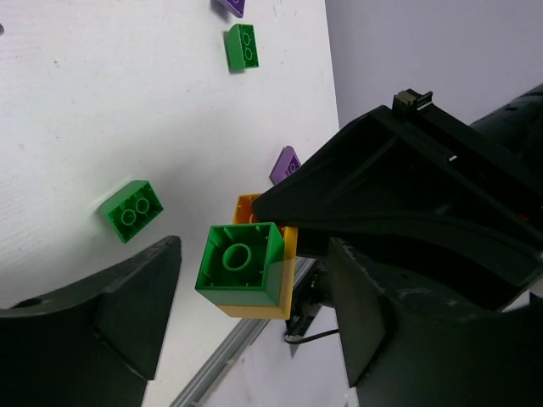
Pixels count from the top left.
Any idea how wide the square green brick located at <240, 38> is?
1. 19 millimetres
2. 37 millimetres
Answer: 2
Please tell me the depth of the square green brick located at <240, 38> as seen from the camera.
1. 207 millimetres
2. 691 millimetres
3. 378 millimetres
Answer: 3
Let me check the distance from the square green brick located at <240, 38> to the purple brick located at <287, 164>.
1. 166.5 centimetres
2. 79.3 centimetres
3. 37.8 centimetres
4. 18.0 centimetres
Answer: 4
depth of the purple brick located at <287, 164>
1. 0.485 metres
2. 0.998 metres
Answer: 1
